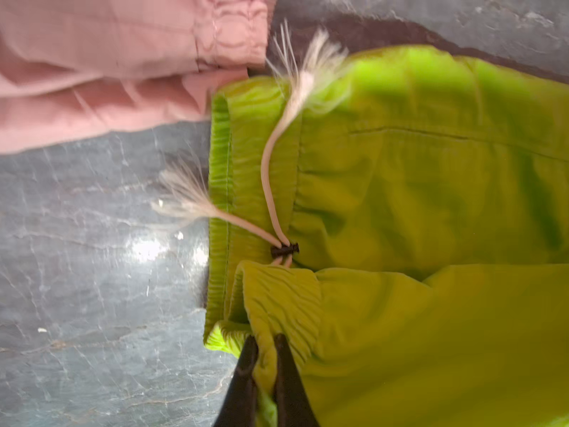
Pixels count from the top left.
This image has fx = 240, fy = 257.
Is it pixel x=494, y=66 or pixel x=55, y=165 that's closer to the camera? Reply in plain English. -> Should be pixel x=55, y=165.
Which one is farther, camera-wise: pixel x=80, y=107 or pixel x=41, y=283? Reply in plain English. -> Pixel x=41, y=283 is deeper.
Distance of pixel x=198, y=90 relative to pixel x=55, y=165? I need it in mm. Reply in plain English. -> 108 mm or so.
